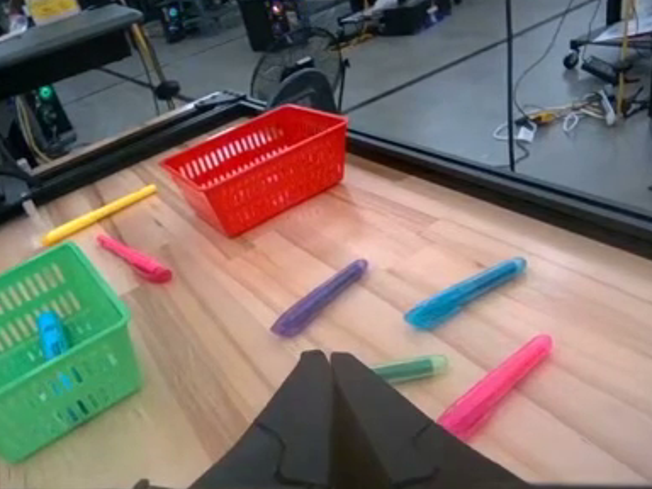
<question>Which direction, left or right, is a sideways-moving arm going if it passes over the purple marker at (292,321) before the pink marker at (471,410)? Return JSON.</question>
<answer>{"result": "right"}</answer>
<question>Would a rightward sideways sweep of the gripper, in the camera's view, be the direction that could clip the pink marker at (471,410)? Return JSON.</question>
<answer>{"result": "yes"}</answer>
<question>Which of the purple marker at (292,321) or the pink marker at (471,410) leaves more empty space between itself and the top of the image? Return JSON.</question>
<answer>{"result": "the pink marker"}</answer>
